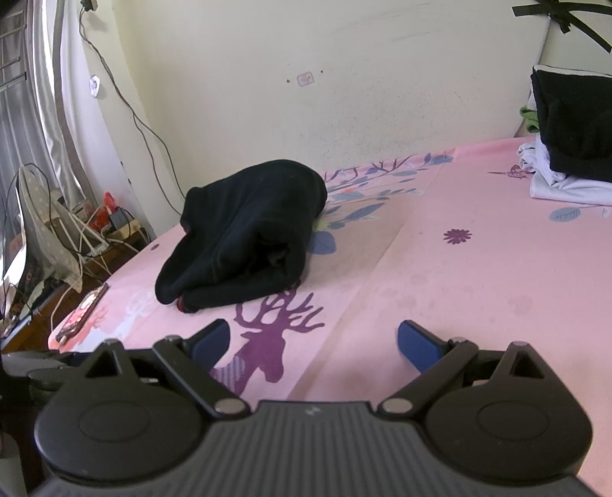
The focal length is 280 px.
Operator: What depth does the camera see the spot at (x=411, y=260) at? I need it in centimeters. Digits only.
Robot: 24.2
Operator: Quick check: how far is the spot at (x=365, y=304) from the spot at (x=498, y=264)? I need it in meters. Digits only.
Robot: 0.113
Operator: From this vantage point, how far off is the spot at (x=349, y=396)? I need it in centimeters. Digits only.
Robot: 14.8
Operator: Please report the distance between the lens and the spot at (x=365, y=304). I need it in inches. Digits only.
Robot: 8.4
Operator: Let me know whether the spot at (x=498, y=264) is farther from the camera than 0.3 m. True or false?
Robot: false
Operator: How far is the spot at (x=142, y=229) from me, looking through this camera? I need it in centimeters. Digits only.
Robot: 85.0
